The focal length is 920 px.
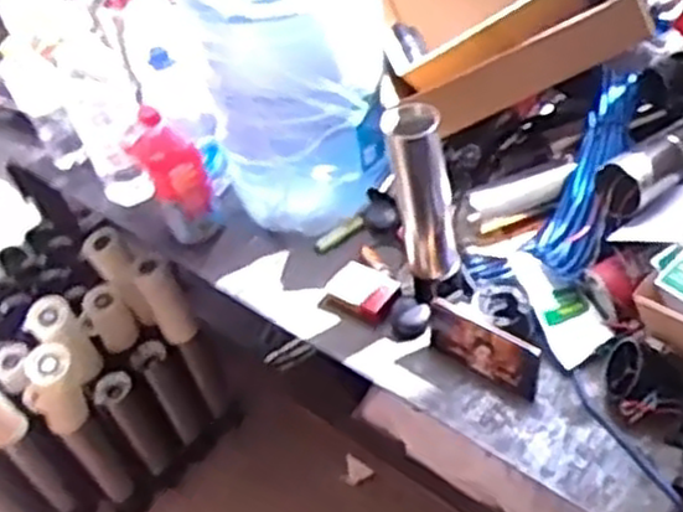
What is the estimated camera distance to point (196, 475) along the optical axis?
6.002ft

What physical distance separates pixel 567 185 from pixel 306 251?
1.313 ft

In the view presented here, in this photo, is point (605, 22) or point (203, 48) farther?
point (203, 48)

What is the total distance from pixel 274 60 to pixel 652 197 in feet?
1.734

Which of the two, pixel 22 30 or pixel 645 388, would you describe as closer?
pixel 645 388

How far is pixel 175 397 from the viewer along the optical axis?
1.835 m

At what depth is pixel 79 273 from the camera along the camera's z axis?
1.919 metres

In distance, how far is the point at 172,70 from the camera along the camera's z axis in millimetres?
1362

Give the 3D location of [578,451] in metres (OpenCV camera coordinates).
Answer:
(0.273, 0.226, 1.046)

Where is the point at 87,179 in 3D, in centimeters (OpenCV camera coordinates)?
(-40.8, -12.8, 159.4)

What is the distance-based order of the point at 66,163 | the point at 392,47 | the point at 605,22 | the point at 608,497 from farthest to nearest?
1. the point at 66,163
2. the point at 392,47
3. the point at 605,22
4. the point at 608,497

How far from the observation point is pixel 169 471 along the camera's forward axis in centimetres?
185.1

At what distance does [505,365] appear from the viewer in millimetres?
1124

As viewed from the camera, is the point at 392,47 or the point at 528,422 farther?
the point at 392,47

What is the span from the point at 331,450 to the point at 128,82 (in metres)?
0.773

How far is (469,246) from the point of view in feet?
4.074

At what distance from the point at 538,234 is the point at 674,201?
0.186 m

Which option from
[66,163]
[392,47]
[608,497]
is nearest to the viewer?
[608,497]

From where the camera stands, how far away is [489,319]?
115.7 centimetres

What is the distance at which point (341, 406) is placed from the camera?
6.076ft

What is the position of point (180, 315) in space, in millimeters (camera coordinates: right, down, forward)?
(-278, 103, 1709)

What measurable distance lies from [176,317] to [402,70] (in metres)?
0.664

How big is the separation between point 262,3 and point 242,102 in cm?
15.1
